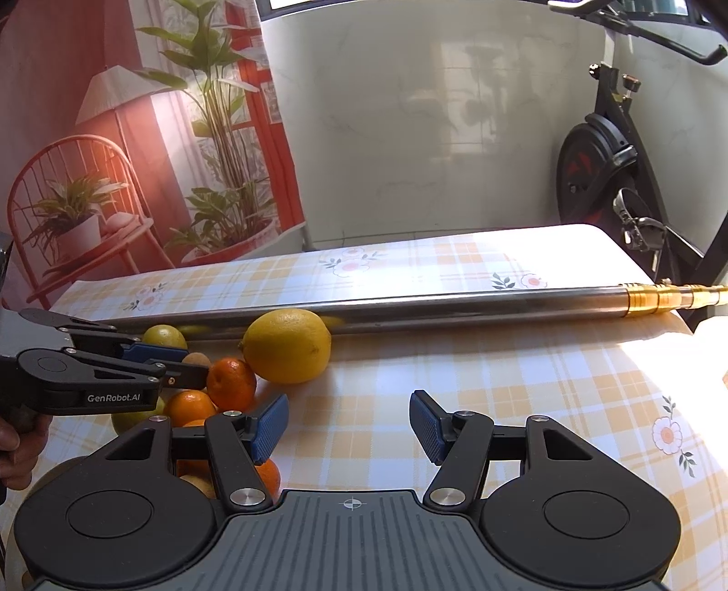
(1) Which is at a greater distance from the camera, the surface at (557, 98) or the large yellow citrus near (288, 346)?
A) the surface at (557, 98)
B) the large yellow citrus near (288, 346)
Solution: A
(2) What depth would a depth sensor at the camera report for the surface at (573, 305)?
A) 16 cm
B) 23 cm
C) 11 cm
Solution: B
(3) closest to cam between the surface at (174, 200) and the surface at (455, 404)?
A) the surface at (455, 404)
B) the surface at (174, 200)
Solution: A
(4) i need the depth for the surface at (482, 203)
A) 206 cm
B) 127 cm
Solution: B
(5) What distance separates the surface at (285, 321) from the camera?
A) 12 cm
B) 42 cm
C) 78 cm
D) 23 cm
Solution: D
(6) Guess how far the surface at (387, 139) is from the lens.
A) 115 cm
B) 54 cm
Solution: A
